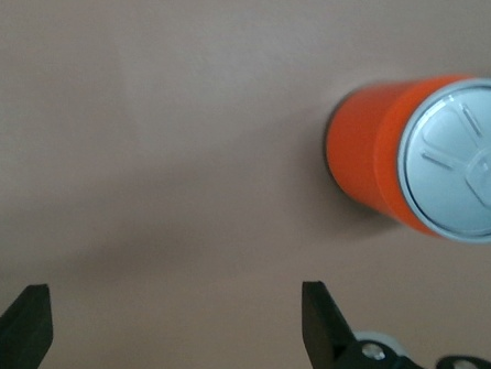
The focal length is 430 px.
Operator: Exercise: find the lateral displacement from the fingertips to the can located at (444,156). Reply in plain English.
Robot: The arm's lateral step to align the jaws with the can located at (444,156) is 25.4 centimeters to the right.
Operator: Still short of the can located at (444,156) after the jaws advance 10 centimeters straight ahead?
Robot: Yes
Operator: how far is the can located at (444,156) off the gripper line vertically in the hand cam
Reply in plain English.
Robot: The up/down move of the end effector in its own frame that lines it up with the can located at (444,156) is 0.6 centimeters up.
